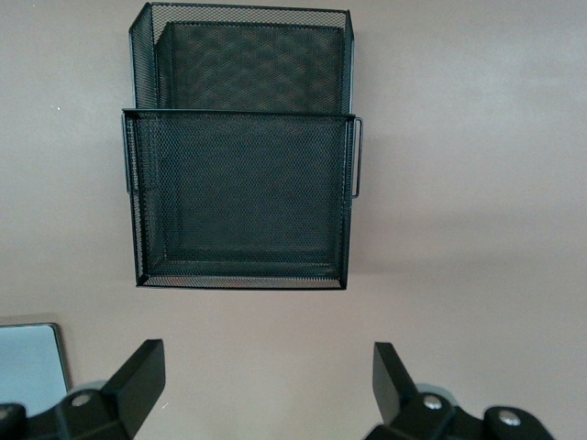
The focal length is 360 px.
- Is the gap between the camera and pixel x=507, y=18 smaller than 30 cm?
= no
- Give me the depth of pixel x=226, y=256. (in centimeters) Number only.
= 52.1
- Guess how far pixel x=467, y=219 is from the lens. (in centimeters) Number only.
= 55.5
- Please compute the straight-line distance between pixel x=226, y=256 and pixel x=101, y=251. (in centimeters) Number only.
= 20.6
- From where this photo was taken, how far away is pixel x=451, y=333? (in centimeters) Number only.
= 59.4
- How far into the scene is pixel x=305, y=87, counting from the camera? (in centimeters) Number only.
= 50.9
